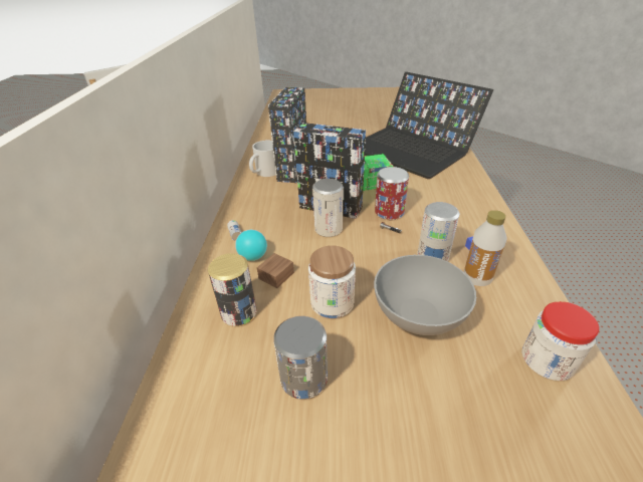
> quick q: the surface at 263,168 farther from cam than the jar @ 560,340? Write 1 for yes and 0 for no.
1
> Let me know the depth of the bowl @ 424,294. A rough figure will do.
The distance between the lens and the bowl @ 424,294 is 28 inches.
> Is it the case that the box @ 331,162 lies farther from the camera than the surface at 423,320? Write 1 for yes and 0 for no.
1
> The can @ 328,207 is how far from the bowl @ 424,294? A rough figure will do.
The straight-line distance between the bowl @ 424,294 and the can @ 328,207 is 11 inches.
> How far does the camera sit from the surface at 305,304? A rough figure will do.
The distance from the camera to the surface at 305,304 is 28 inches.
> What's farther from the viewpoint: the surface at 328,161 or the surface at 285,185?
Between the surface at 285,185 and the surface at 328,161, the one that lies farther from the camera is the surface at 285,185.
